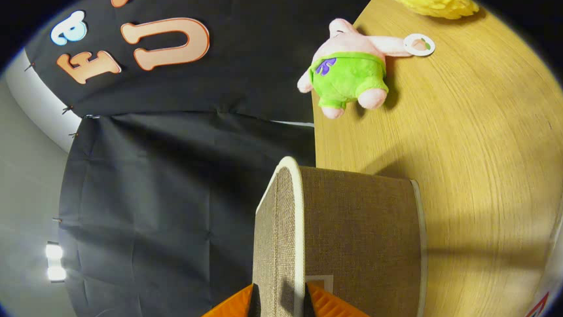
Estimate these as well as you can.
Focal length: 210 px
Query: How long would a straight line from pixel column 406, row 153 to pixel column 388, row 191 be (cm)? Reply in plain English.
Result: Just about 10.3 cm.
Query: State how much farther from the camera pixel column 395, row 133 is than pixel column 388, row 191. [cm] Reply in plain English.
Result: About 9.2 cm.
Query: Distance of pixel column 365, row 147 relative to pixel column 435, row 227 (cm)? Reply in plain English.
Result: I'd say 22.8 cm.
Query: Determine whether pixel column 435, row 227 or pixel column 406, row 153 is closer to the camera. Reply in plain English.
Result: Pixel column 435, row 227, by the look of it.
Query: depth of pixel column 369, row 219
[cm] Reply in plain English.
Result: Approximately 18.9 cm.
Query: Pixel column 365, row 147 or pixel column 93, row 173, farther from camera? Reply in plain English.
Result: I'd go with pixel column 93, row 173.
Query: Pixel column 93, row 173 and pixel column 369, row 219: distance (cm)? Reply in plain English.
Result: Approximately 125.9 cm.
